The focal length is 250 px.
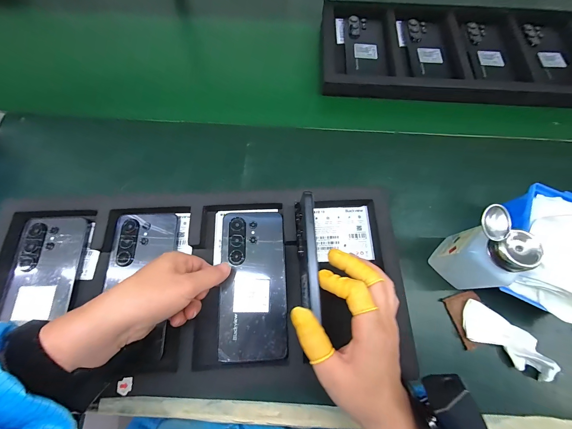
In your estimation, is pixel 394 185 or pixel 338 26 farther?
pixel 338 26

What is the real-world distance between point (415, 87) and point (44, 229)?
585 mm

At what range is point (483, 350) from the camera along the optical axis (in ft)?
0.952

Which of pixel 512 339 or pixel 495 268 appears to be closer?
pixel 495 268

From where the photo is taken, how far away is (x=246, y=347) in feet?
0.887

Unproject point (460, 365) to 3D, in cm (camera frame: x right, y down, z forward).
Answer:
(20.3, 17.5, 28.6)

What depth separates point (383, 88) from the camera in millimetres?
429

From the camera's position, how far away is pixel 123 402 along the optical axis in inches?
10.60

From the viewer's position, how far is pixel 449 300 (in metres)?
0.308

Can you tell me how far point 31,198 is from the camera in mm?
323

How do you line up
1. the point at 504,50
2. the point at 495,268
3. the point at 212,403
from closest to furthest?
the point at 495,268 → the point at 212,403 → the point at 504,50

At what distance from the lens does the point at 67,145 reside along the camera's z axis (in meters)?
0.368

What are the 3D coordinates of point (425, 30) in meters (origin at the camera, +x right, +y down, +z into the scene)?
(0.273, -0.358, 0.480)

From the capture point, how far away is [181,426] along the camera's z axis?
0.260m

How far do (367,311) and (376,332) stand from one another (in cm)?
1.7

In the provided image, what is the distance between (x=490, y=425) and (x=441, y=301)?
0.135 m

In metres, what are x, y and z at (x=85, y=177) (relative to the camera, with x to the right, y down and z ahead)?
(-0.285, -0.053, 0.350)

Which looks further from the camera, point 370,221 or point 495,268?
point 370,221

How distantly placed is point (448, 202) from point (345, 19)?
1.346 ft

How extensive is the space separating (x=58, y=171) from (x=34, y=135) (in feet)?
0.304

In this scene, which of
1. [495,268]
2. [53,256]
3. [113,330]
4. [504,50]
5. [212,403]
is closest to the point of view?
[113,330]

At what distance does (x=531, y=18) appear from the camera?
48.8cm

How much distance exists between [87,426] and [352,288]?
0.601 meters
